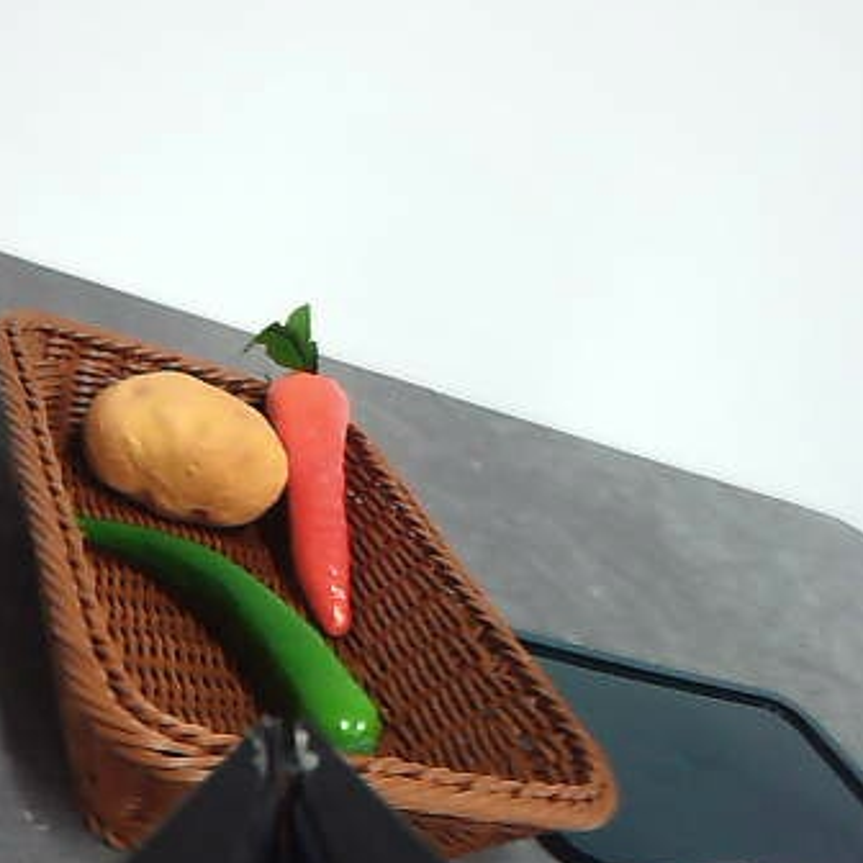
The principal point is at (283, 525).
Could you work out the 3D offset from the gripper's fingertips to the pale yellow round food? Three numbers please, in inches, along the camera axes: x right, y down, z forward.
[-1.8, -2.4, 14.0]
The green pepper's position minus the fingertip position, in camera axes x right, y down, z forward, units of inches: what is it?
[0.2, 1.0, 10.8]
